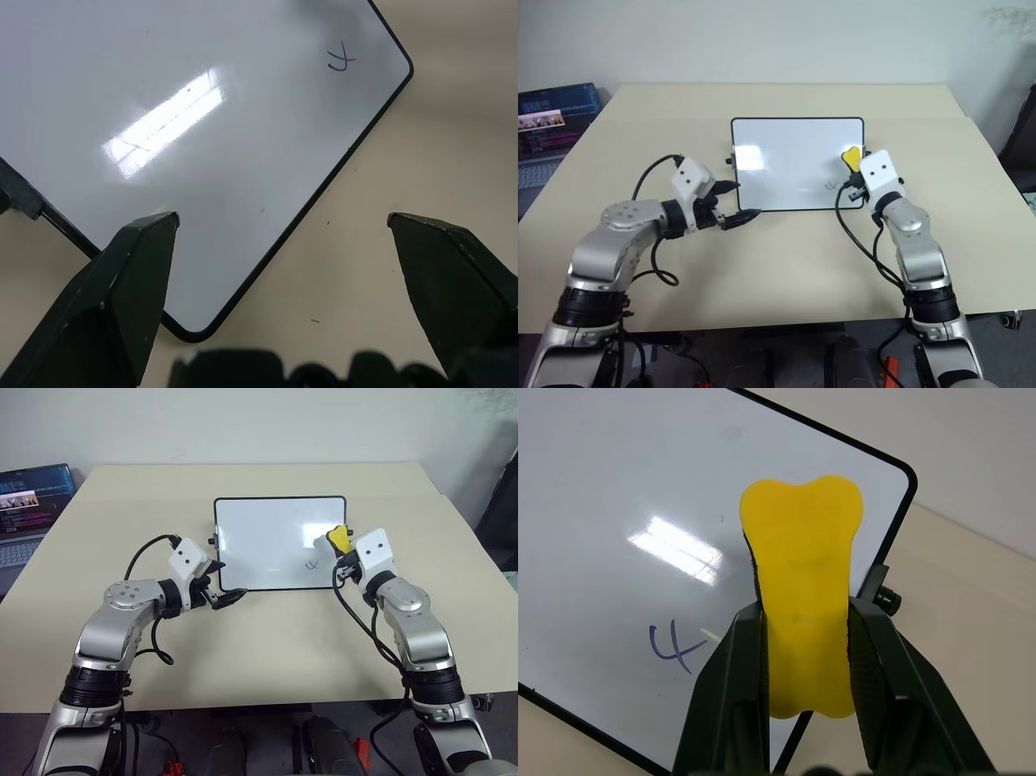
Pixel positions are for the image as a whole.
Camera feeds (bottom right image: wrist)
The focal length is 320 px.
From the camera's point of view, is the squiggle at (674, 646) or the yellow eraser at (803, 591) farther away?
The farther one is the squiggle.
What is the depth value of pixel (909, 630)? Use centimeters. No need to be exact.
Depth: 17 centimeters.
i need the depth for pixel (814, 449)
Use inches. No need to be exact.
I'd estimate 7 inches.
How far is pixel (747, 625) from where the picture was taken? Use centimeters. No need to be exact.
8 centimeters.
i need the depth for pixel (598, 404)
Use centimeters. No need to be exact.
Roughly 17 centimeters from the viewpoint.
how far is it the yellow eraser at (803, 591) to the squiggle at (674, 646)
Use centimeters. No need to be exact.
Around 9 centimeters, point to point.
